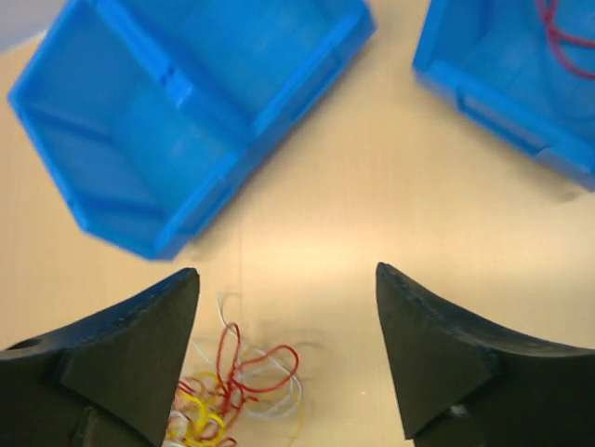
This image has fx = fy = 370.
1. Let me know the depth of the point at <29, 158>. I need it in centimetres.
approximately 54.0 centimetres
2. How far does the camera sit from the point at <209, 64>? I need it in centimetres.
approximately 41.0 centimetres
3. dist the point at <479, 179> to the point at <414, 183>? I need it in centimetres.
approximately 5.1 centimetres
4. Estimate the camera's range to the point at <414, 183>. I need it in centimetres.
approximately 31.3 centimetres
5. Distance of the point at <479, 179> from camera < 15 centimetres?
nope
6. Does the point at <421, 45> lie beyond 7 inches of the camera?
yep
